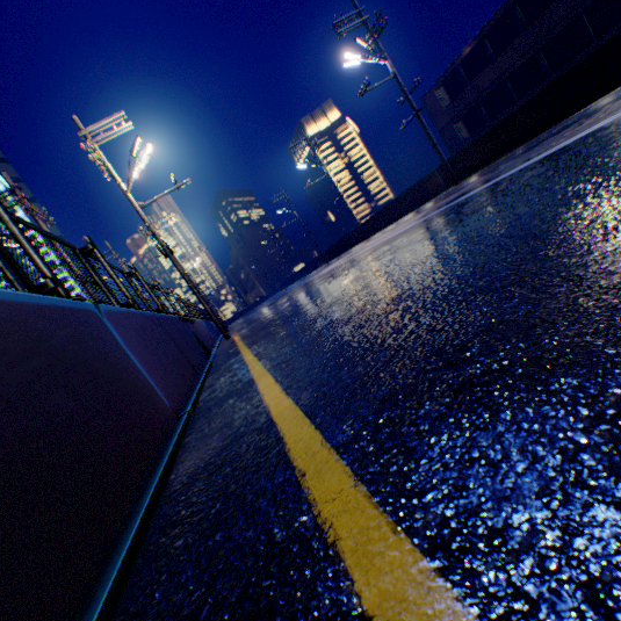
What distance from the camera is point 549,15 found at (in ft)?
68.0

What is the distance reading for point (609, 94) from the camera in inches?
422

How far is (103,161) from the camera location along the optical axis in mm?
14099

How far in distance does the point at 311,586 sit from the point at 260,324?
10.1 metres

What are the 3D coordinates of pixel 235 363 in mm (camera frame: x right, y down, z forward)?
(-1092, 784, 5380)

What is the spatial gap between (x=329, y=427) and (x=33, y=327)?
68.7 inches

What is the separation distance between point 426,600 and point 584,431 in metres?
0.43

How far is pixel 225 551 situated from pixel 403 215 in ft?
83.7

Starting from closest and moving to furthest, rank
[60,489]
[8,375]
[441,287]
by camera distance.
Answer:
1. [60,489]
2. [8,375]
3. [441,287]

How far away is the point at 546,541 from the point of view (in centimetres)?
56

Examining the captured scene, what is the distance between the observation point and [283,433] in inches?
64.8

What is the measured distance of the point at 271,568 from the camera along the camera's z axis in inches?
34.5

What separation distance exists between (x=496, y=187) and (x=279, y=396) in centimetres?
550

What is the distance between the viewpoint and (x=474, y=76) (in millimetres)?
27197

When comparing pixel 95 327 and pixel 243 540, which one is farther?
pixel 95 327

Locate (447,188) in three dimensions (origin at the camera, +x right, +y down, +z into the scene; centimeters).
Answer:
(727, -642, 1984)

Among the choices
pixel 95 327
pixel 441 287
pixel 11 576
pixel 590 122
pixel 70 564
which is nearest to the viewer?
pixel 11 576

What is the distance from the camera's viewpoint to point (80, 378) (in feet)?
7.10

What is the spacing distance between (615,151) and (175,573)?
393 cm

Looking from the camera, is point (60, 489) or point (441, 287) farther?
point (441, 287)

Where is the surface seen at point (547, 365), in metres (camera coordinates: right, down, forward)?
(0.62, 0.14, 0.96)

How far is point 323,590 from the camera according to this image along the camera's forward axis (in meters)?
0.72

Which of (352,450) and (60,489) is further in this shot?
(60,489)
